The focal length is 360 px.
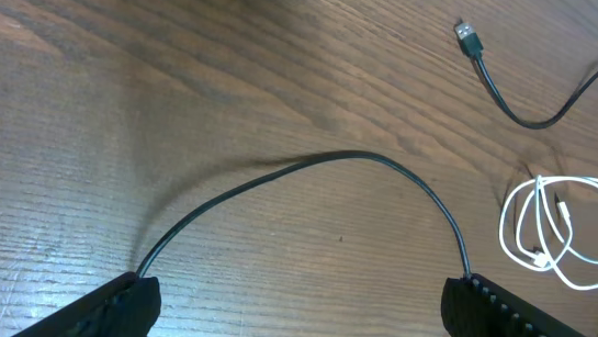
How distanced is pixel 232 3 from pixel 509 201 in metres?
0.32

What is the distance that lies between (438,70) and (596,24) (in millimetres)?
261

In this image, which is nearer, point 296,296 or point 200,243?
point 200,243

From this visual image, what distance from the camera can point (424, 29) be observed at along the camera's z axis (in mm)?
306

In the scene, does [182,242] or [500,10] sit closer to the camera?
[182,242]

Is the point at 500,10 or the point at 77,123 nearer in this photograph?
the point at 77,123

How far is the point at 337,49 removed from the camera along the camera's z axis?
0.894ft

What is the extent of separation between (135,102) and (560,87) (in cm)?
42.8

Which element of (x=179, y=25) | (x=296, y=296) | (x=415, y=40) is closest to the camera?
(x=179, y=25)

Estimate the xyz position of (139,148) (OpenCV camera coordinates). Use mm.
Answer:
(-98, -12, 219)

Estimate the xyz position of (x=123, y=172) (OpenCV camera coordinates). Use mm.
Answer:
(-106, 3, 216)

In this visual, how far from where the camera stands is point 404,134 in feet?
0.99

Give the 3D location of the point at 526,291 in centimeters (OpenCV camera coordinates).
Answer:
(24.3, 13.1, 37.5)

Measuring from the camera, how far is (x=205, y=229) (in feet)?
0.78

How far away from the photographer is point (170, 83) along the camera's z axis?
0.739 feet

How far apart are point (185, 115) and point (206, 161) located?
0.106ft

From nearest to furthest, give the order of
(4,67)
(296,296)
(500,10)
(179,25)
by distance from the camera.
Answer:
1. (4,67)
2. (179,25)
3. (296,296)
4. (500,10)

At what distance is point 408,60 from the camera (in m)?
0.30

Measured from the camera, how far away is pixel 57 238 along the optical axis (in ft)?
0.67

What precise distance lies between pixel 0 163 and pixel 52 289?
75 millimetres

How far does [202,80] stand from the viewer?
23.3 centimetres

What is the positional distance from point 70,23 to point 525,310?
0.25 metres

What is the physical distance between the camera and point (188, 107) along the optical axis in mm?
230
